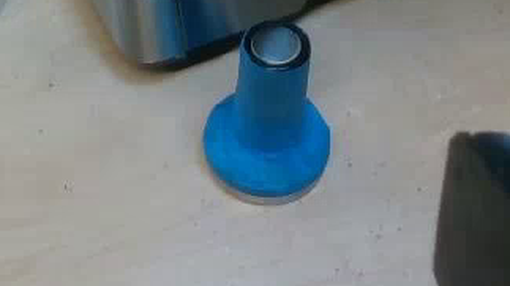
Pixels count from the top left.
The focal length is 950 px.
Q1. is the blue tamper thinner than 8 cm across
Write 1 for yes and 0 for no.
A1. 1

